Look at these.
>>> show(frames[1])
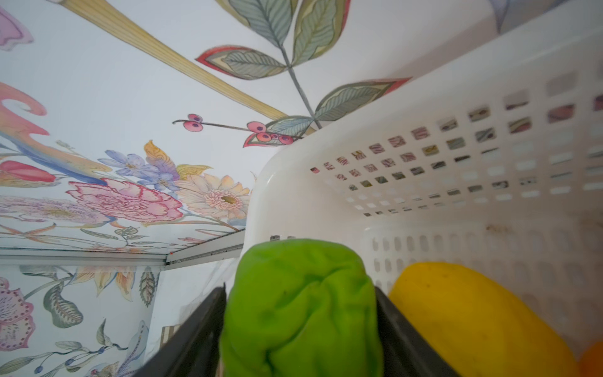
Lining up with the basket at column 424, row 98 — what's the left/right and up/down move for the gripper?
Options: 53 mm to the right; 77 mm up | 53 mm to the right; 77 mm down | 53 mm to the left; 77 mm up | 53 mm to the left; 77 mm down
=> 53 mm to the right; 77 mm up
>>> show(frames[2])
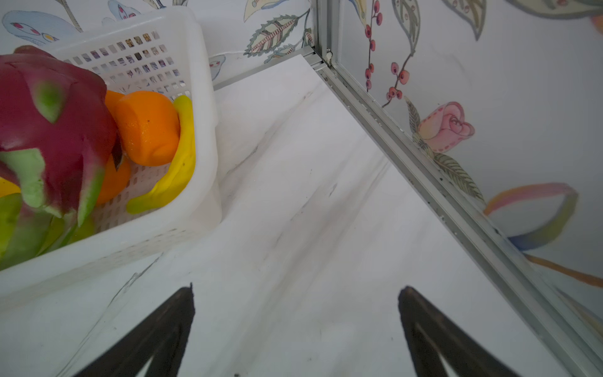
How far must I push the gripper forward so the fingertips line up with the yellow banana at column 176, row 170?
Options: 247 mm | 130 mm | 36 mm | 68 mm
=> 130 mm
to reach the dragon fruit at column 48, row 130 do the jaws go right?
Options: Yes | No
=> No
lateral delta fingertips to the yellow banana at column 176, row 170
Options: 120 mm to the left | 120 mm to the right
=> 120 mm to the left
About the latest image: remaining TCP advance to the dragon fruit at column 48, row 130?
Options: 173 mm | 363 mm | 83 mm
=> 83 mm
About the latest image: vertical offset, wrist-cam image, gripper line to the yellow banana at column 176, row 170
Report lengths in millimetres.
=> 3 mm up.
